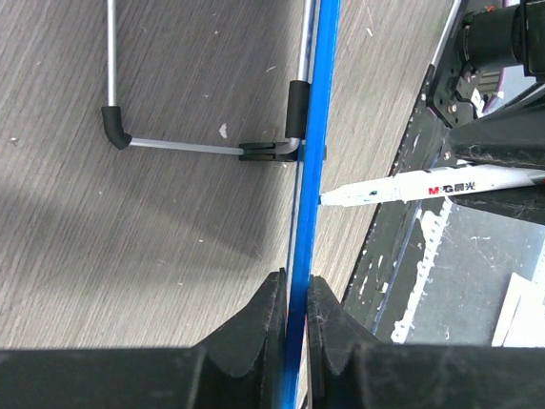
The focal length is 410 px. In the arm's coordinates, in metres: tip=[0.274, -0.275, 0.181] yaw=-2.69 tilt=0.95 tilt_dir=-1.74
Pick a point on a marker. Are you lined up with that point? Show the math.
Marker: at (470, 178)
Spot straight below the gripper: (140, 229)
Error right in the image ≈ 0.041 m
Error up in the image ≈ 0.037 m
Image right, in the arm's axes = (cos(yaw), sin(yaw)) = (cos(-2.69), sin(-2.69)) = (-0.900, -0.436)
Image up, in the arm's axes = (-sin(yaw), cos(yaw)) = (0.436, -0.900)
Move = error right × image right + error up × image up = 0.041 × (-0.900, -0.436) + 0.037 × (0.436, -0.900) = (-0.021, -0.051) m
Target = tip + move = (0.274, -0.275) + (-0.021, -0.051) = (0.253, -0.326) m
Length of the move = √((-0.021)² + (-0.051)²) = 0.055 m
Lined up (within 0.02 m)? 0.055 ≥ 0.02, so no
